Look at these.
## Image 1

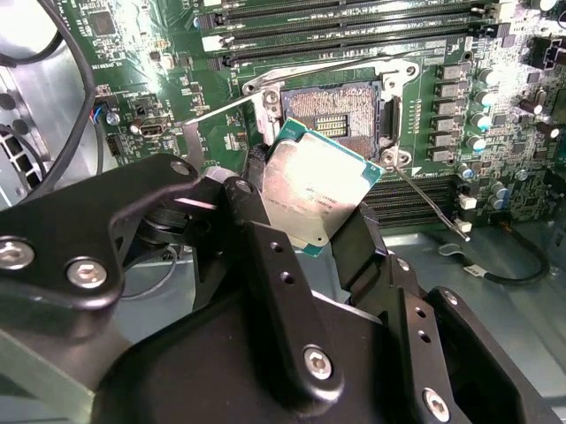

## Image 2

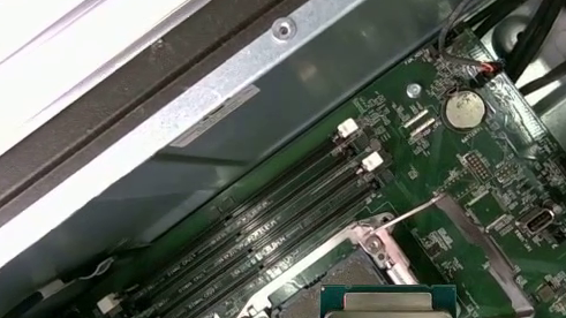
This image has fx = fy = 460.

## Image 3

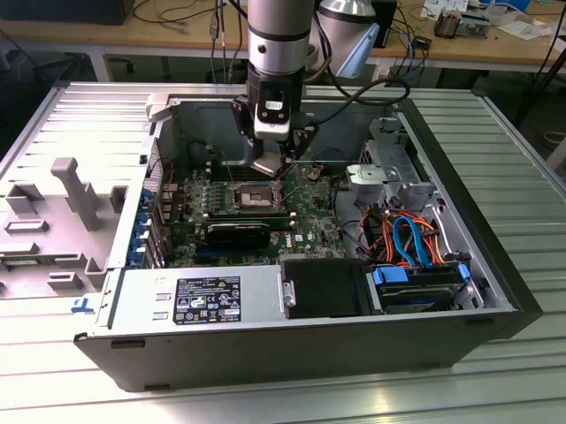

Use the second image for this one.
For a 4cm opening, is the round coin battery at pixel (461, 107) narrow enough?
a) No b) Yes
b)
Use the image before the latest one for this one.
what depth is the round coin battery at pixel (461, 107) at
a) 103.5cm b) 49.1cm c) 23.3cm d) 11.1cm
c)
